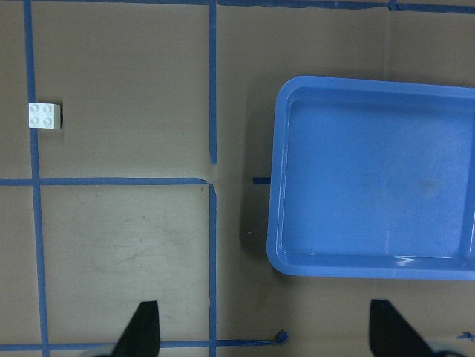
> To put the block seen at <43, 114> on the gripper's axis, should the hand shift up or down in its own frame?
Up
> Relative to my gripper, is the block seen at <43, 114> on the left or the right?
Left
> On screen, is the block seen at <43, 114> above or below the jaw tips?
Above
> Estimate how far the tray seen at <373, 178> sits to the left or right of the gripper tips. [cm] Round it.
Right by 18cm
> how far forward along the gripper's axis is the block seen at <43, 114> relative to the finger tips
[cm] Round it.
31cm
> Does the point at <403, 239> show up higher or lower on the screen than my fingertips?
Higher
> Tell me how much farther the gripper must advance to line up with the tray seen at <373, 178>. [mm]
336mm
